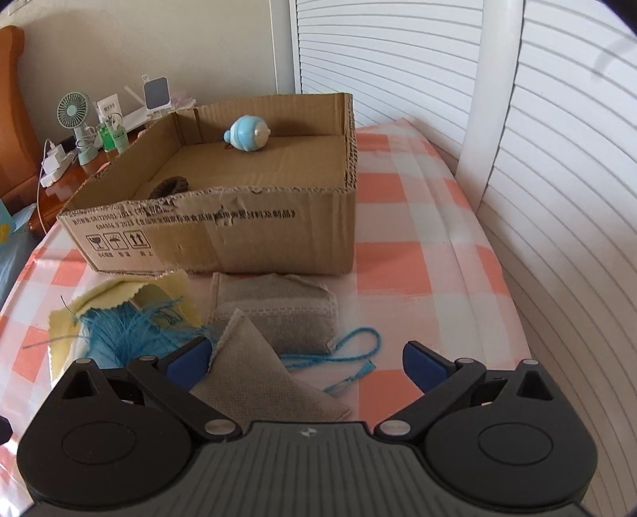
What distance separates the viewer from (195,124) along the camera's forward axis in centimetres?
35.3

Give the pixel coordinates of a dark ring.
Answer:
(169, 187)

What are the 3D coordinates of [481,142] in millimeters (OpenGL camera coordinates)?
(187, 142, -262)

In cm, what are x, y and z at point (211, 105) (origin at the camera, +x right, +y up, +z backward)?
(-13.2, 22.2, -33.6)

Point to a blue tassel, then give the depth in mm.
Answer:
[131,330], 133 mm

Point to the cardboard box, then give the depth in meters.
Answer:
(258, 239), 0.189 meters

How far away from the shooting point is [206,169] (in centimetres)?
31.9

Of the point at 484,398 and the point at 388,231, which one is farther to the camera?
the point at 388,231

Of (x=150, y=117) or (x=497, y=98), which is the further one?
(x=150, y=117)

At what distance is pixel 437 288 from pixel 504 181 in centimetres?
16.6

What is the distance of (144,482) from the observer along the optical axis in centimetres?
3.9

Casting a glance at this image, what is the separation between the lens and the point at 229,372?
116 millimetres

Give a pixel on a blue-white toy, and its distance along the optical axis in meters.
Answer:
[247, 133], 0.309 meters

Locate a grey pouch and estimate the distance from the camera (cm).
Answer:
(278,314), 18.4 cm

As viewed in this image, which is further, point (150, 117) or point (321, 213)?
point (150, 117)

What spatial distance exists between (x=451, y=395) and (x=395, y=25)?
1.674ft

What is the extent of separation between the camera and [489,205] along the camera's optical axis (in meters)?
0.289

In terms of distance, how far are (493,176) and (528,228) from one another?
7.0cm

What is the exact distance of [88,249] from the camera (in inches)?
8.26

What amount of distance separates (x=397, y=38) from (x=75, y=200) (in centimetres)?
49.0

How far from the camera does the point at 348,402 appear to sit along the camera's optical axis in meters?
0.157

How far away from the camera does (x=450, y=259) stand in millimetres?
219
